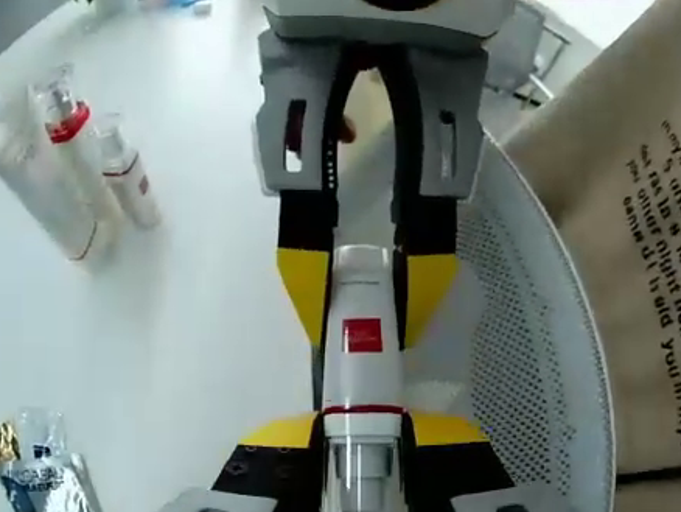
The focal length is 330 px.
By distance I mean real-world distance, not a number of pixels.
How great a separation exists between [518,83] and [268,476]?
174.8 cm

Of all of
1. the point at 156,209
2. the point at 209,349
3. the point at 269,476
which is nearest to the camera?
the point at 269,476

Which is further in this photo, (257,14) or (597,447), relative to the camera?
(257,14)

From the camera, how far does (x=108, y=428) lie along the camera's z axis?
0.604 feet

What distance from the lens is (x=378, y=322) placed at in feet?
0.411

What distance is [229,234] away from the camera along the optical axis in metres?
0.292

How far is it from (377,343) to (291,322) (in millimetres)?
154

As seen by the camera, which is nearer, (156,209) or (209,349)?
(209,349)

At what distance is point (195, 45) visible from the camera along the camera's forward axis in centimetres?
46.5

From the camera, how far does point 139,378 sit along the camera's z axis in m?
0.212

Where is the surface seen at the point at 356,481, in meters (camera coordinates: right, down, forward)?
(0.005, 0.072, 0.087)

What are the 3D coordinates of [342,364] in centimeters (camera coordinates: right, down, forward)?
(0.1, 3.9, 11.5)

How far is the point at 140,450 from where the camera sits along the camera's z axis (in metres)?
0.184

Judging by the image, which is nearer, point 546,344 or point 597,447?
point 597,447

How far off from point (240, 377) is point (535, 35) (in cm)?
174.8

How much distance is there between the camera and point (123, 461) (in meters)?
0.175

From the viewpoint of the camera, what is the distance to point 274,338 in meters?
0.254

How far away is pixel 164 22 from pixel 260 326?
72.2cm

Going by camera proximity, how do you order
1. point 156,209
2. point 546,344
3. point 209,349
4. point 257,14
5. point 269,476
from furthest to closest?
1. point 257,14
2. point 156,209
3. point 209,349
4. point 546,344
5. point 269,476

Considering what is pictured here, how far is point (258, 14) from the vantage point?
57.5cm

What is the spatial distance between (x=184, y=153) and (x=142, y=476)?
0.324 metres

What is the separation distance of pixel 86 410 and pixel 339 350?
235 mm

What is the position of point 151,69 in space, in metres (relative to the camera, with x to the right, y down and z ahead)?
(-0.312, -0.311, 0.412)
